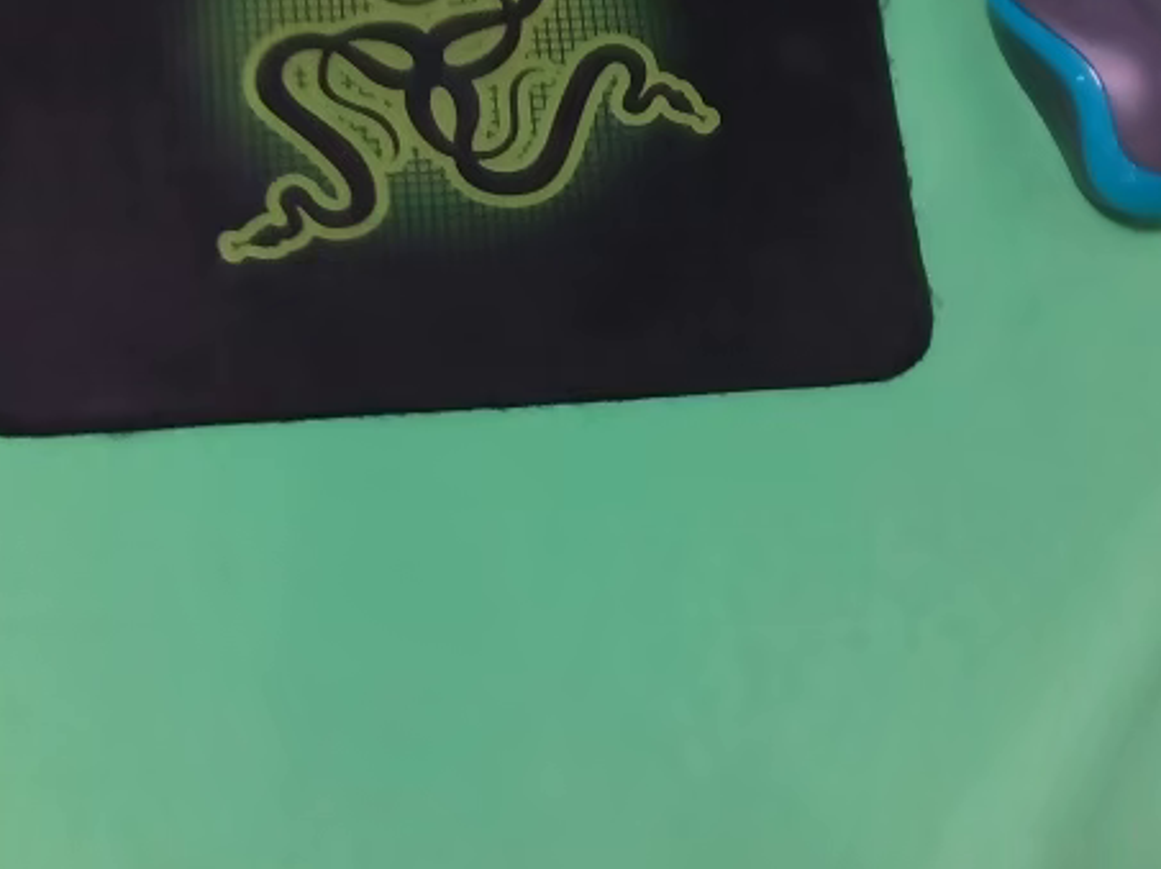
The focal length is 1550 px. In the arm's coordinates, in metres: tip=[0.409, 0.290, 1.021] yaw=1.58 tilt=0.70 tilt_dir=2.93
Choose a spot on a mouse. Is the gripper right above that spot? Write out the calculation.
Mouse: pixel (1111, 42)
Going straight down, the gripper lands at: (304, 742)
Offset right in the image ≈ 0.223 m
Offset up in the image ≈ 0.191 m
Image right, in the arm's axes = (cos(yaw), sin(yaw)) = (cos(1.58), sin(1.58)) = (-0.009, 1.000)
Image up, in the arm's axes = (-sin(yaw), cos(yaw)) = (-1.000, -0.009)
Move = offset right × image right + offset up × image up = 0.223 × (-0.009, 1.000) + 0.191 × (-1.000, -0.009) = (-0.193, 0.221) m
New position = tip + move = (0.409, 0.290) + (-0.193, 0.221) = (0.216, 0.511) m
Length of the move = √((-0.193)² + 0.221²) = 0.293 m
Lined up (within 0.02 m)? 0.293 ≥ 0.02, so no
